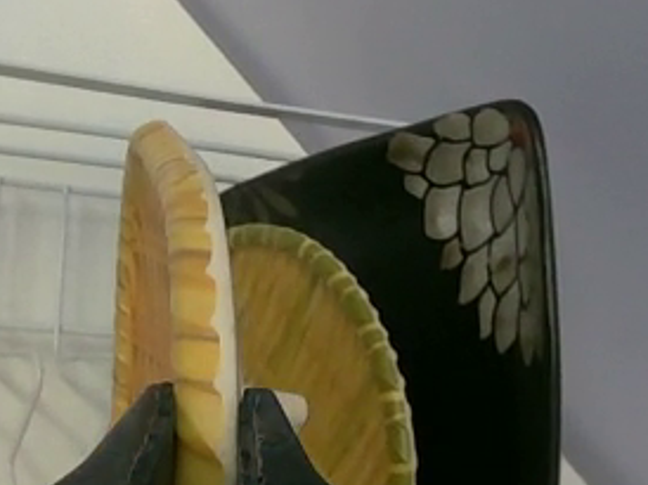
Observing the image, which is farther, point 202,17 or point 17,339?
point 202,17

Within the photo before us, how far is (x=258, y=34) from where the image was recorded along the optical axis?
440 mm

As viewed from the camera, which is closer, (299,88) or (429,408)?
(429,408)

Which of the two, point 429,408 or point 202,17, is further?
point 202,17

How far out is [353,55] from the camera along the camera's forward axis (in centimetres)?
40.7

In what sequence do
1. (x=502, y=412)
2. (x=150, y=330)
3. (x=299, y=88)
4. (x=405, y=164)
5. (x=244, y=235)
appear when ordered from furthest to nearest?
(x=299, y=88)
(x=244, y=235)
(x=405, y=164)
(x=502, y=412)
(x=150, y=330)

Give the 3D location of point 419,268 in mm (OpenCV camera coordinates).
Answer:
(30, 8, 298)

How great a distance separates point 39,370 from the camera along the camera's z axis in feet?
1.302

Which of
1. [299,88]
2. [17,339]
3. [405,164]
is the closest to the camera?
[405,164]

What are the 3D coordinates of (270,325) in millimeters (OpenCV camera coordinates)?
(-19, 29, 329)

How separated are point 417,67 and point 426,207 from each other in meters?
0.106

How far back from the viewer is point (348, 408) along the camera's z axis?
295 millimetres

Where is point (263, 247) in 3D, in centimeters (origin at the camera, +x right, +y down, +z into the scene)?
(-2.2, 0.2, 33.6)

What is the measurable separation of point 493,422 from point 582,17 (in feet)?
0.459

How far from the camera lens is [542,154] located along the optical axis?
269 millimetres

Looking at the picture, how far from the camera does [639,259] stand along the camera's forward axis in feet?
1.246

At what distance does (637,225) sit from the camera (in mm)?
367

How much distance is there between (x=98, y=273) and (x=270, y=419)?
12.18 inches

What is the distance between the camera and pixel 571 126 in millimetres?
355

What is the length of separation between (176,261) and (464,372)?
14.6 centimetres

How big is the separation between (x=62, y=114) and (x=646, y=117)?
0.815 feet

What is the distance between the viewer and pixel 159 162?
0.178 metres

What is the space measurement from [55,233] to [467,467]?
0.226m
